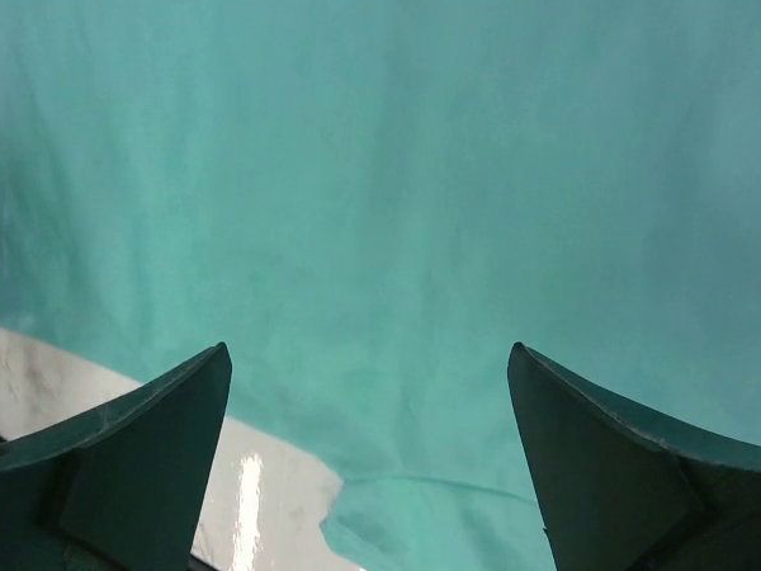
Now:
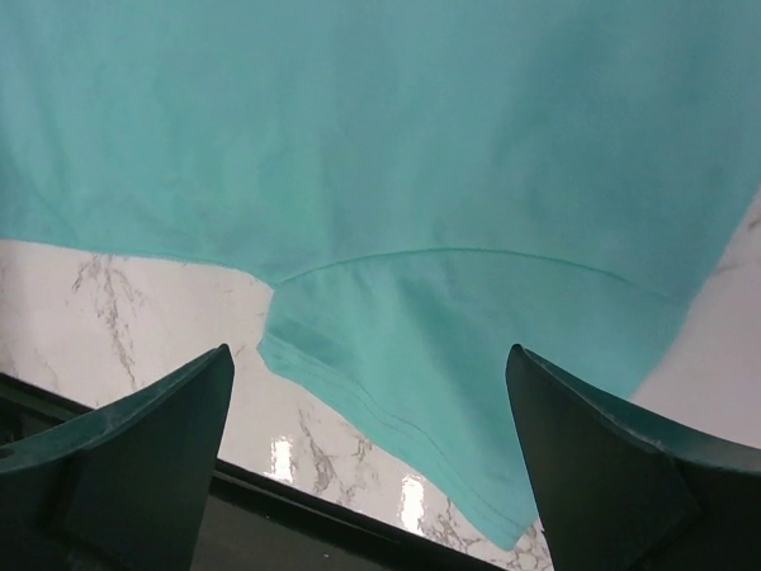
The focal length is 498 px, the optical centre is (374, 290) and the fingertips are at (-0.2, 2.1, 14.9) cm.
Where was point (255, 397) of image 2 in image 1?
[310, 565]
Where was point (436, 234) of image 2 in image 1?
[499, 480]
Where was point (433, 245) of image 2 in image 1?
[495, 487]
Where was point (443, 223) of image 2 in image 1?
[506, 474]
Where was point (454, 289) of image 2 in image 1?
[508, 525]
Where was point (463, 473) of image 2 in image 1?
out of view
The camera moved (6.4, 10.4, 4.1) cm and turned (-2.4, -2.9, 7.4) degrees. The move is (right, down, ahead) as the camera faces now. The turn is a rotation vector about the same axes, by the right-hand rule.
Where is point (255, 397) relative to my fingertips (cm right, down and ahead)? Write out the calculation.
Same point in image 1: (310, 565)
Lens distortion: small
Without the rotation = (310, 565) rotated by (2.4, 2.9, -7.4) degrees = (370, 542)
Shift in y = 542 - 397 = 145 px
Pixels from centre = 542 - 290 = 252 px
Depth = (focal length * move down - pixels from centre * move ahead) / shift = (498 * 10.4 - 252 * 4.1) / 145 = (5179.2 - 1033.2) / 145 = 4146 / 145 = 28.6 cm
Right of the camera = (x - centre x) * depth / focal length = (255 - 374) * 28.6 / 498 = -6.8 cm
Down from the camera = (y - centre y) * depth / focal length = (397 - 290) * 28.6 / 498 = 6.1 cm
Offset = (right, down, depth) - fingertips = (-6.8, 6.1, 28.6) - (-0.2, 2.1, 14.9) = (-6.6, 4.0, 13.7) cm
Between the fingers? no
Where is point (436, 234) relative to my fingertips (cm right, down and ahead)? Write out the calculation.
Same point in image 1: (499, 480)
Lens distortion: small
Without the rotation = (499, 480) rotated by (2.4, 2.9, -7.4) degrees = (546, 440)
Shift in y = 440 - 234 = 206 px
Pixels from centre = 440 - 290 = 150 px
Depth = (focal length * move down - pixels from centre * move ahead) / shift = (498 * 10.4 - 150 * 4.1) / 206 = (5179.2 - 615) / 206 = 4564.2 / 206 = 22.2 cm
Right of the camera = (x - centre x) * depth / focal length = (436 - 374) * 22.2 / 498 = 2.8 cm
Down from the camera = (y - centre y) * depth / focal length = (234 - 290) * 22.2 / 498 = -2.5 cm
Offset = (right, down, depth) - fingertips = (2.8, -2.5, 22.2) - (-0.2, 2.1, 14.9) = (3.0, -4.6, 7.3) cm
Between the fingers? no
